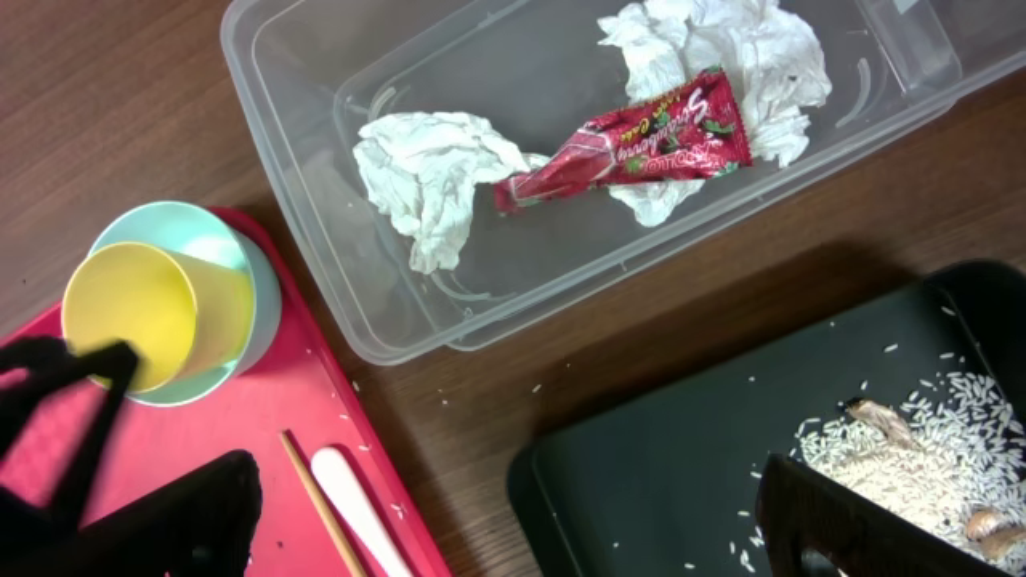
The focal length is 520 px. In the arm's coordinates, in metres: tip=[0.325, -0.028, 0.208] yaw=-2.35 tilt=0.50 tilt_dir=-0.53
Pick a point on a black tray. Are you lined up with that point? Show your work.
Black tray: at (632, 486)
Going straight down, the gripper lands at: (559, 365)
Gap right in the image ≈ 0.043 m
Gap up in the image ≈ -0.069 m
Image right, in the arm's axes = (cos(yaw), sin(yaw)) = (cos(-2.35), sin(-2.35)) = (-0.703, -0.711)
Image up, in the arm's axes = (-sin(yaw), cos(yaw)) = (0.711, -0.703)
Move = gap right × image right + gap up × image up = 0.043 × (-0.703, -0.711) + (-0.069) × (0.711, -0.703) = (-0.079, 0.018) m
Goal = tip + move = (0.325, -0.028) + (-0.079, 0.018) = (0.246, -0.010) m
Length of the move = √((-0.079)² + 0.018²) = 0.081 m
Lined up (within 0.02 m)? 0.081 ≥ 0.02, so no
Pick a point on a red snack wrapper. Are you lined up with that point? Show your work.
Red snack wrapper: at (667, 138)
Going straight down, the gripper lands at: (559, 365)
Gap right in the image ≈ 0.058 m
Gap up in the image ≈ 0.122 m
Image right, in the arm's axes = (cos(yaw), sin(yaw)) = (cos(-2.35), sin(-2.35)) = (-0.703, -0.711)
Image up, in the arm's axes = (-sin(yaw), cos(yaw)) = (0.711, -0.703)
Move = gap right × image right + gap up × image up = 0.058 × (-0.703, -0.711) + 0.122 × (0.711, -0.703) = (0.046, -0.127) m
Goal = tip + move = (0.325, -0.028) + (0.046, -0.127) = (0.371, -0.155) m
Length of the move = √(0.046² + (-0.127)²) = 0.135 m
Lined up (within 0.02 m)? 0.135 ≥ 0.02, so no
